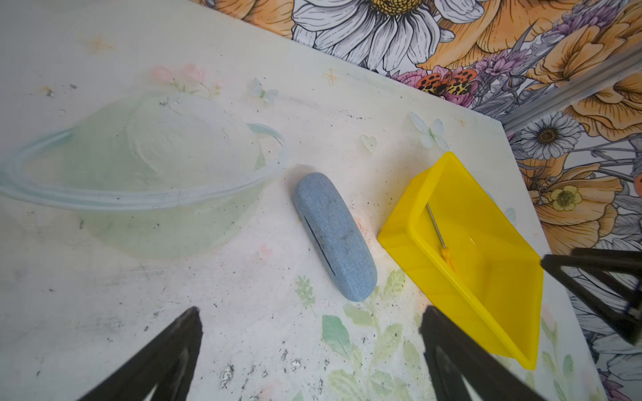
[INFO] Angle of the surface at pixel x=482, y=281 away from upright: 88 degrees
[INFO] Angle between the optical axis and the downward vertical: 33 degrees
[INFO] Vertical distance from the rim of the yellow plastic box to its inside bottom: 7.2 cm
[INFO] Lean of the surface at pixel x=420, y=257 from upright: 4 degrees
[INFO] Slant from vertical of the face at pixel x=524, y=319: 4 degrees
